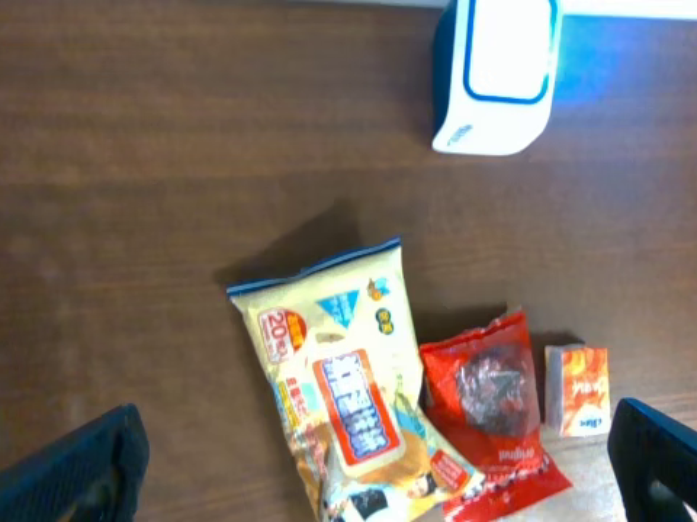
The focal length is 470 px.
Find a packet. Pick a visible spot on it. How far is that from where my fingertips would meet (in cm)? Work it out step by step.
Where the fingertips would meet: at (377, 429), depth ~ 9.5 cm
Packet: at (382, 469), depth ~ 34.0 cm
Ahead = object depth - fingertip depth = 34.0 - 9.5 = 24.5 cm
Right of the fingertips ~ 0.1 cm
Down from the fingertips ~ 11.6 cm
Total distance = sqrt(ahead**2 + right**2 + down**2) = sqrt(24.5**2 + 0.1**2 + 11.6**2) = 27.1 cm
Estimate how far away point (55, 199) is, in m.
0.351
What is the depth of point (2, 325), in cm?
33.6
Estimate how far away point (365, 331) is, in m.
0.350
